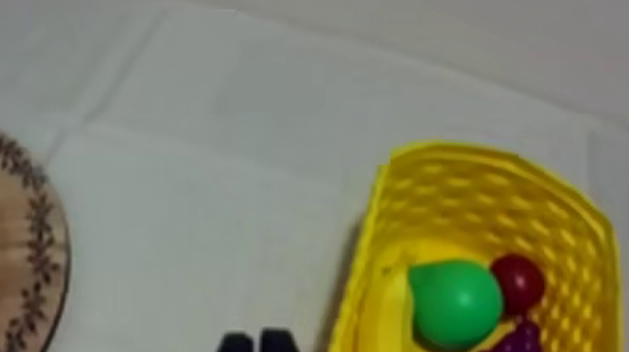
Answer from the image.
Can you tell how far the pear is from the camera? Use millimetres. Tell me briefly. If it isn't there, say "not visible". 392 millimetres, roughly.
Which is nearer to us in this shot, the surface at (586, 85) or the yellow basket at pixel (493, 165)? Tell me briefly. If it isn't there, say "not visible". Going with the yellow basket at pixel (493, 165).
